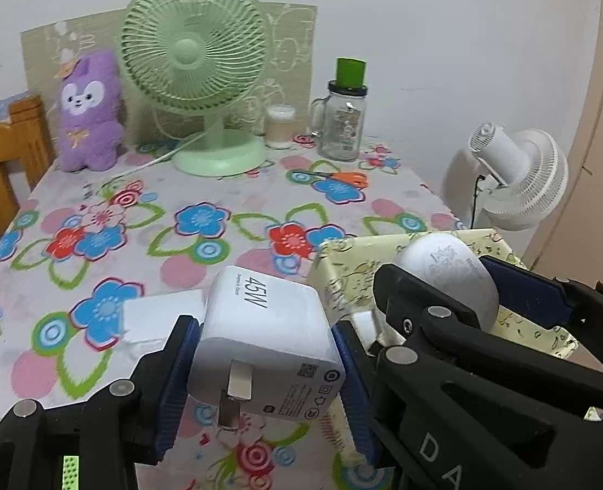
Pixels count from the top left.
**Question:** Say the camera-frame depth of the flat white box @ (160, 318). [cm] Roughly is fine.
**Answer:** 27 cm.

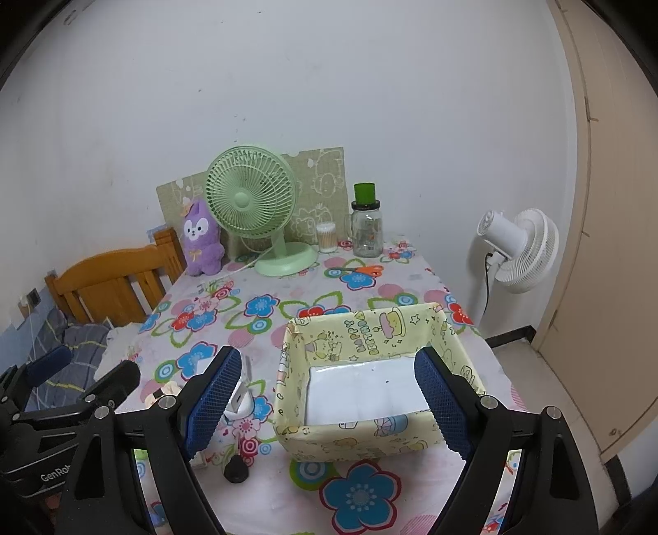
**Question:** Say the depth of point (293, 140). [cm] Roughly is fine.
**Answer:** 63 cm.

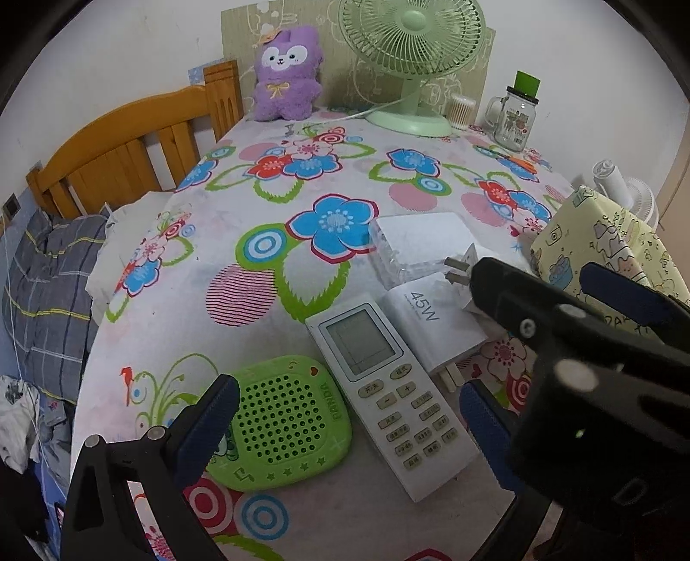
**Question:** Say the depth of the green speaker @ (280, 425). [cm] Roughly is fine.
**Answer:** 13 cm.

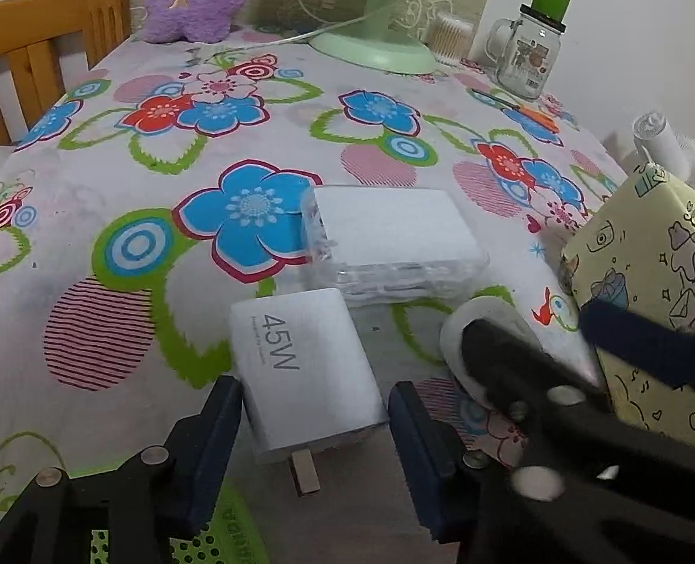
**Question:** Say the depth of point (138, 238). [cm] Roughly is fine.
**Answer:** 17 cm.

